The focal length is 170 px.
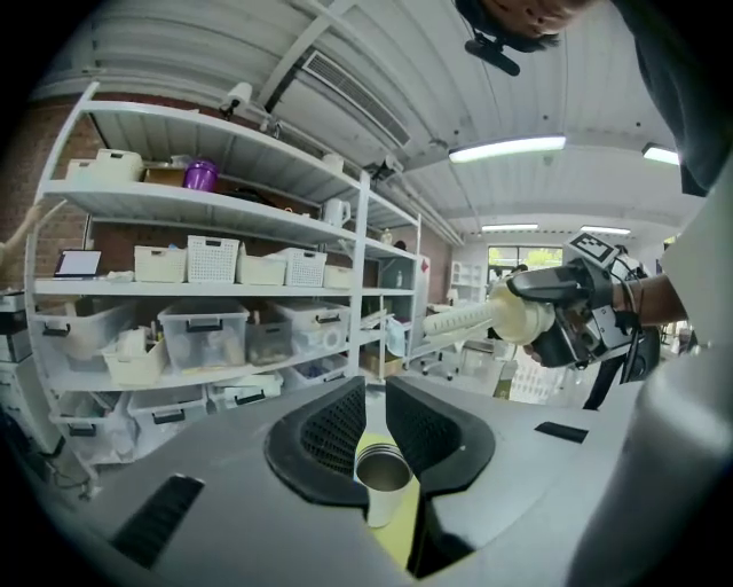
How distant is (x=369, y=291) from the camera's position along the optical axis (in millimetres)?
1518

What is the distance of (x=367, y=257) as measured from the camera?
2.33 m

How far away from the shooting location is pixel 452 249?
542.6cm

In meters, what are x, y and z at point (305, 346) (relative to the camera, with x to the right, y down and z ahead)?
(-0.425, 0.346, 1.019)

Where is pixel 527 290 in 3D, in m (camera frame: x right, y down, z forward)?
(0.154, -0.001, 0.140)

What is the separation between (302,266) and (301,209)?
3.069ft

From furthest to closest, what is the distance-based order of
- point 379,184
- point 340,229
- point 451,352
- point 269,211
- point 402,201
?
point 402,201 → point 379,184 → point 451,352 → point 340,229 → point 269,211

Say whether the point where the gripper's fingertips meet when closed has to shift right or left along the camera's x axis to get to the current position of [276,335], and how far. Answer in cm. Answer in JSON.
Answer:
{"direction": "left", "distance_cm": 54.2}

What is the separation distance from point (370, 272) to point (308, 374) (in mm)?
1537

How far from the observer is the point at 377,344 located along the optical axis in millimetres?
1904

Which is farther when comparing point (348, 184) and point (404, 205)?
point (404, 205)

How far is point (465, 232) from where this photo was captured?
16.526ft

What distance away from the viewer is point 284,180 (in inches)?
46.85

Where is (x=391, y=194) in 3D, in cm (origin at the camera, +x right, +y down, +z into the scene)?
(29.2, -159.4, 261.9)

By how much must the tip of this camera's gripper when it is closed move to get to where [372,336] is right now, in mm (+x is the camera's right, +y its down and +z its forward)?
(-12, 379, 1532)

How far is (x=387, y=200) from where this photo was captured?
2.75 metres

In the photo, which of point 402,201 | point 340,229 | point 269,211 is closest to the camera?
point 269,211

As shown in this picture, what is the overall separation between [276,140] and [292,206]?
0.79 metres

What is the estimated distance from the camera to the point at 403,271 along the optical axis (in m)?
2.26

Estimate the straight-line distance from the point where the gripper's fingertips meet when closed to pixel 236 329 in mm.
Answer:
934

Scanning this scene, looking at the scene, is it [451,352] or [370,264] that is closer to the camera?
[451,352]

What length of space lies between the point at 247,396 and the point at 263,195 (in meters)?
1.54

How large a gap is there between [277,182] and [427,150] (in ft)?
6.52

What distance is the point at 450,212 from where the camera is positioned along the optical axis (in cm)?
381.4

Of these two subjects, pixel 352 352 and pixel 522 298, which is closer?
pixel 522 298

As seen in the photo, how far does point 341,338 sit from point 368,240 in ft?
2.72

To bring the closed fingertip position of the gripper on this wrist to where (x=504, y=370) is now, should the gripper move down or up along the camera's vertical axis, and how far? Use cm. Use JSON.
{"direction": "down", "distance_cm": 5.3}
